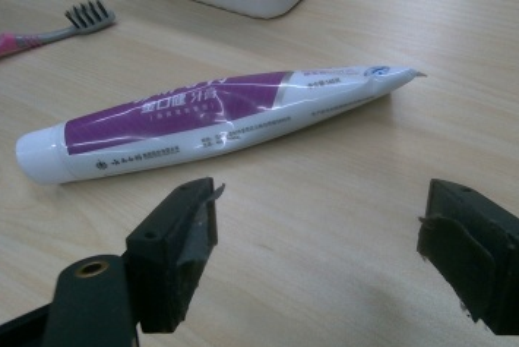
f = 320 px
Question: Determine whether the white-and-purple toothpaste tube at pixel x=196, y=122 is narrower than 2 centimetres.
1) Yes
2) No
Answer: 2

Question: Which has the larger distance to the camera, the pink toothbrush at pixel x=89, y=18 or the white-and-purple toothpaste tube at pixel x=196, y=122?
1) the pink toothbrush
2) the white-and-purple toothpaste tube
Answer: 1

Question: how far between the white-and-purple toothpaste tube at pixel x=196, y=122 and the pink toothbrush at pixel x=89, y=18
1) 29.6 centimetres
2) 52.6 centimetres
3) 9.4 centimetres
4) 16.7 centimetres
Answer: 4

